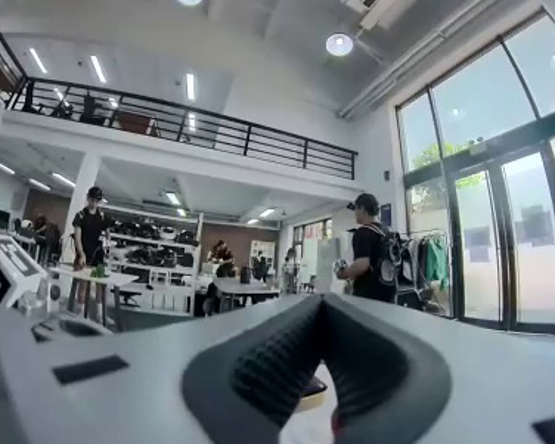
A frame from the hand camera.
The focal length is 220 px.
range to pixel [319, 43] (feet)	14.3
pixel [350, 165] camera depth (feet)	17.3
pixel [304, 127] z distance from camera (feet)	16.6
